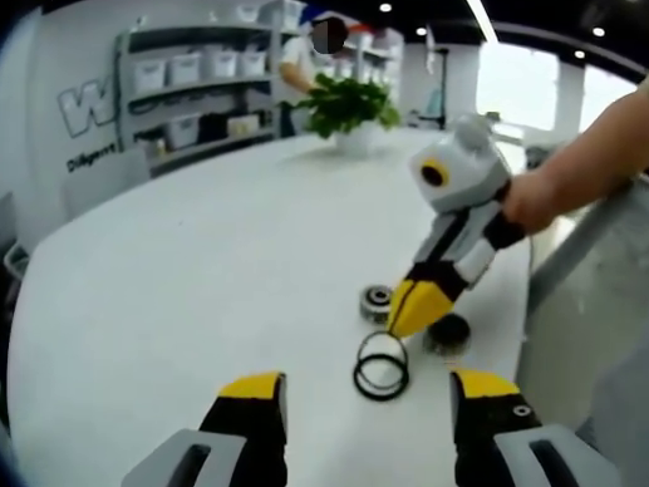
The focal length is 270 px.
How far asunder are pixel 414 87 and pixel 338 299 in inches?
217.14

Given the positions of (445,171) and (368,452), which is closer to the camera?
(368,452)

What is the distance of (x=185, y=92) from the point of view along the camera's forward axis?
1870 mm

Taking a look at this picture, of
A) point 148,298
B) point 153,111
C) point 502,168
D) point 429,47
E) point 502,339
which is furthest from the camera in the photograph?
point 153,111

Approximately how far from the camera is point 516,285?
0.27 m

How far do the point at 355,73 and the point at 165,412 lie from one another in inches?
153.22

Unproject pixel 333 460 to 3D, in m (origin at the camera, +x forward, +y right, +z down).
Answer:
(0.142, 0.000, 0.152)

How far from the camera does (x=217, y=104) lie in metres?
2.43

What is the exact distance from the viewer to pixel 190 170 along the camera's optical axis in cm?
95.2

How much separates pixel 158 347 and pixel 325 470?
21.0cm

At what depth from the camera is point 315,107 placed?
84.2 cm

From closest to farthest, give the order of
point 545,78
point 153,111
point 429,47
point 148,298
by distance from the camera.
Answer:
point 148,298 → point 429,47 → point 153,111 → point 545,78

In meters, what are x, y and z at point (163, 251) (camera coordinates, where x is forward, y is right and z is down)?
(0.409, -0.285, 0.012)

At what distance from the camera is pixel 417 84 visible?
4397 millimetres

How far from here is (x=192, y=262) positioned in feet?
1.22

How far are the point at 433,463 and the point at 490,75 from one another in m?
5.86

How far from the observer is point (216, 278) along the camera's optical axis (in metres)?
0.34

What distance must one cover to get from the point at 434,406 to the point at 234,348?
0.621 ft

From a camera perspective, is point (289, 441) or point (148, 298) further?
point (148, 298)

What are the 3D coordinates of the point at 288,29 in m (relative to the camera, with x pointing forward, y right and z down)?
(2.060, -0.465, -2.164)

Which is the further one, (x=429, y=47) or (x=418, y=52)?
(x=418, y=52)

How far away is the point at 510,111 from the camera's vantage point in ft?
12.30

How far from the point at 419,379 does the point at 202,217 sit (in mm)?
496
